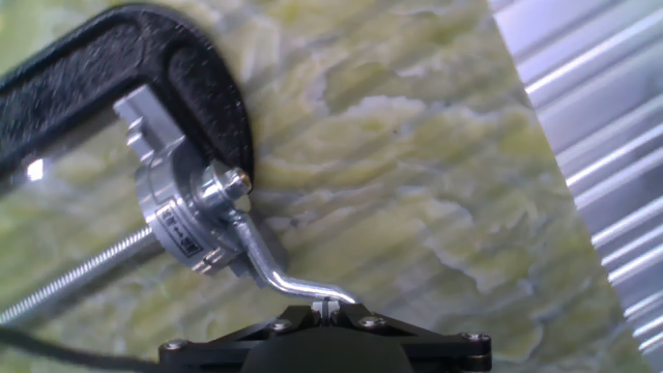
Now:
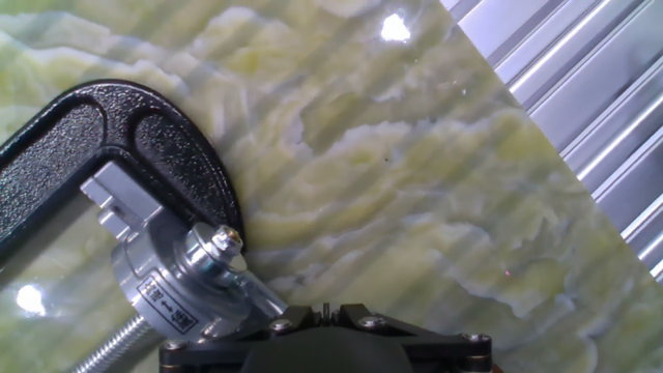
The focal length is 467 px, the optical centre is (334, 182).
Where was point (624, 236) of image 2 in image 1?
[593, 242]
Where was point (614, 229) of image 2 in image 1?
[586, 234]
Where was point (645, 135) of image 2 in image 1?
[639, 155]
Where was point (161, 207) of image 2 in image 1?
[183, 137]
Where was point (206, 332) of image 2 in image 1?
[207, 257]
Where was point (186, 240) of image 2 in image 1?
[203, 175]
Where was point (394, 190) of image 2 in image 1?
[396, 160]
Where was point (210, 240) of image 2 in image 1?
[224, 180]
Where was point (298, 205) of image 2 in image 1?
[307, 157]
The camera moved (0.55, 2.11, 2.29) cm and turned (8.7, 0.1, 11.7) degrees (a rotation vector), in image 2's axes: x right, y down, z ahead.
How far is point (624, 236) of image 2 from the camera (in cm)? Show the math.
Same point in image 1: (593, 242)
Lens distortion: small
Corrected for the turn = (593, 242) rotated by (-8.7, -0.1, -11.7) degrees = (612, 260)
Disparity in y = 260 - 236 = 24 px
Pixels from centre = 260 - 182 = 78 px
Depth = (focal length × move down - pixels from centre × move ahead) / disparity = (467 × 2.11 - 78 × 2.29) / 24 = (985.37 - 178.62) / 24 = 806.75 / 24 = 33.6 cm
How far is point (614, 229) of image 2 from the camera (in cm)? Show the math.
Same point in image 1: (586, 234)
Lens distortion: small
Corrected for the turn = (586, 234) rotated by (-8.7, -0.1, -11.7) degrees = (603, 253)
Disparity in y = 253 - 229 = 24 px
Pixels from centre = 253 - 182 = 71 px
Depth = (focal length × move down - pixels from centre × move ahead) / disparity = (467 × 2.11 - 71 × 2.29) / 24 = (985.37 - 162.59) / 24 = 822.78 / 24 = 34.3 cm
